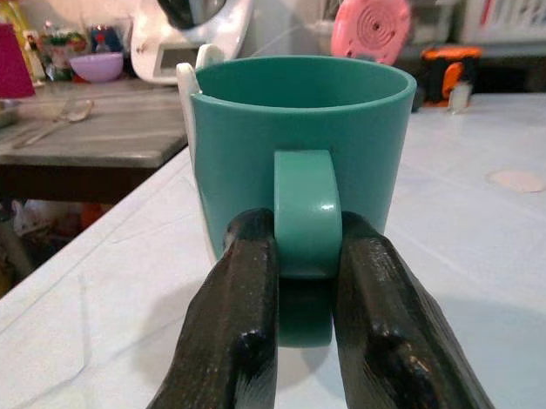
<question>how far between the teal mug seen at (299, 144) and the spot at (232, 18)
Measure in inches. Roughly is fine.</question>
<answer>32</answer>
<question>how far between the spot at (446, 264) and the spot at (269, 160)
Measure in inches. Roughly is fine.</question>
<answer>8</answer>
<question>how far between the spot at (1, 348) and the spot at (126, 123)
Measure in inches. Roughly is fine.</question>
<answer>19</answer>
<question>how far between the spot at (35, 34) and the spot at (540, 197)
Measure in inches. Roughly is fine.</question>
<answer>52</answer>
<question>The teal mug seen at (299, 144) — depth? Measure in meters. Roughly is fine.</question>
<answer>0.09</answer>
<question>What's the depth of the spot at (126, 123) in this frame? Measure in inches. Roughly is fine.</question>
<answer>24</answer>
